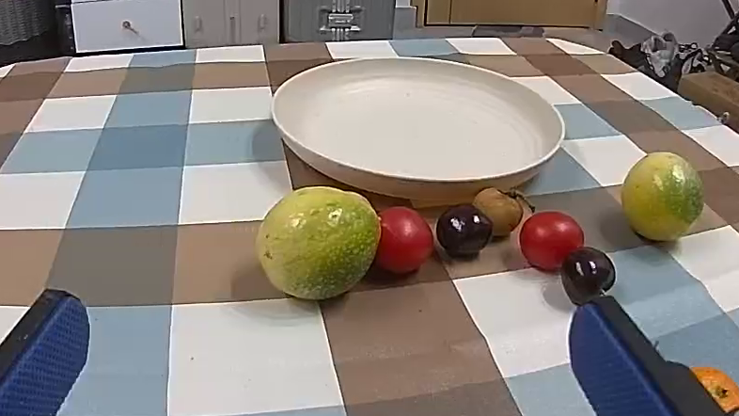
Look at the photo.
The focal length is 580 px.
The estimated width of the greener fruit located at 320,237 is 4.9 centimetres.
The range from the camera to the cream plate is 40.9 centimetres.
